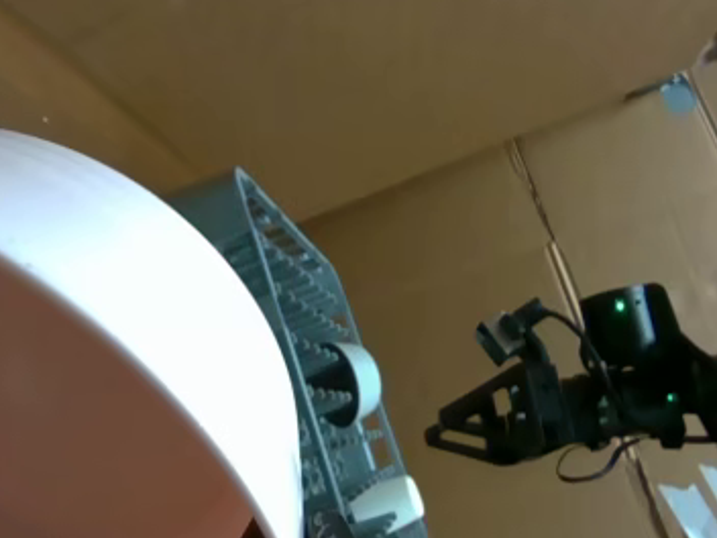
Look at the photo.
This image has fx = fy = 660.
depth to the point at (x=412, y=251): 121.5 centimeters
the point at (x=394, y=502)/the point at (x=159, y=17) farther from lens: The point at (x=394, y=502)
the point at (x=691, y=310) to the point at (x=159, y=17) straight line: 93.6 centimeters
